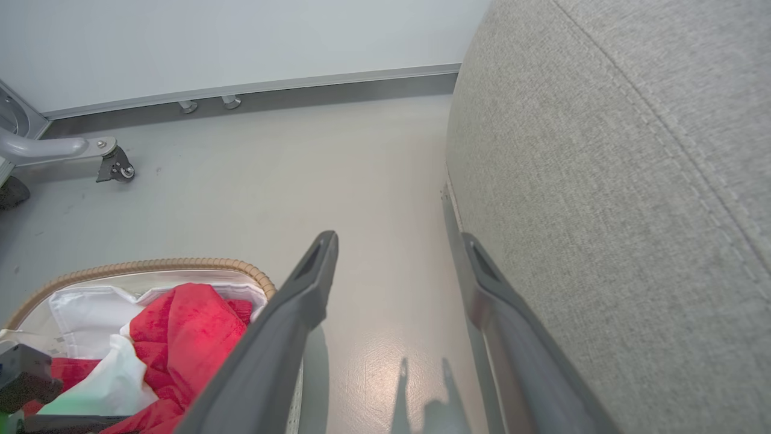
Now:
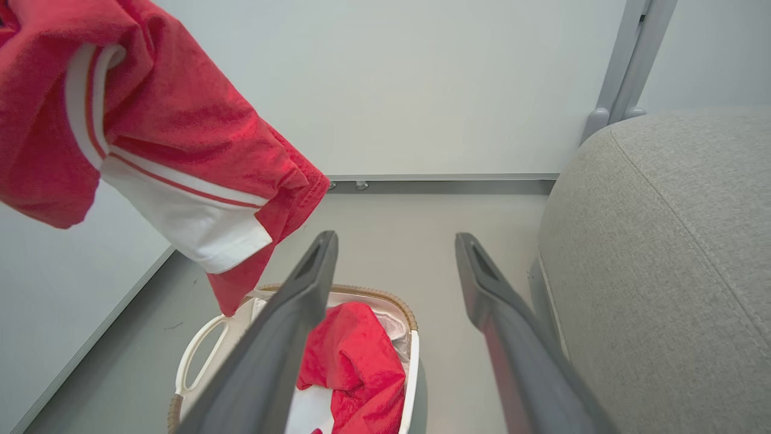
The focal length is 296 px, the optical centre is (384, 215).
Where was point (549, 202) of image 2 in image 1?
[454, 99]
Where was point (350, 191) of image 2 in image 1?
[217, 112]
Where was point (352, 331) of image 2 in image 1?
[188, 329]
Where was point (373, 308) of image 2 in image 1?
[226, 284]
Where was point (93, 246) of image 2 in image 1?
out of view
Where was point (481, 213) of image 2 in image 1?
[385, 123]
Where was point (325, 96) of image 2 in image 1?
out of view
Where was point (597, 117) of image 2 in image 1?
out of view
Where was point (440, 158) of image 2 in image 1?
[322, 52]
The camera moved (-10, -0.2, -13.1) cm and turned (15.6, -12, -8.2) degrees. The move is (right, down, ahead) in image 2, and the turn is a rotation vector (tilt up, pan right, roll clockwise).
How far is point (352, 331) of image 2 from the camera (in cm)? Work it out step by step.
Same point in image 1: (188, 329)
Lens distortion: small
Corrected for the turn = (188, 329) rotated by (-15.6, 12, 8.2) degrees = (229, 386)
Shift in x = 229 − 352 = -123 px
Pixels from centre = 229 − 384 = -155 px
Depth = (focal length × move right − pixels from centre × move ahead) ÷ shift = (296 × (-10) − (-155) × (-13.1)) ÷ (-123) = (-2960 − 2030.5) ÷ (-123) = -4990.5 ÷ (-123) = 40.6 cm
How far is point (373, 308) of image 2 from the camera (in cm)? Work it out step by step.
Same point in image 1: (226, 284)
Lens distortion: small
Corrected for the turn = (226, 284) rotated by (-15.6, 12, 8.2) degrees = (275, 346)
Shift in x = 275 − 373 = -98 px
Pixels from centre = 275 − 384 = -109 px
Depth = (focal length × move right − pixels from centre × move ahead) ÷ shift = (296 × (-10) − (-109) × (-13.1)) ÷ (-98) = (-2960 − 1427.9) ÷ (-98) = -4387.9 ÷ (-98) = 44.8 cm
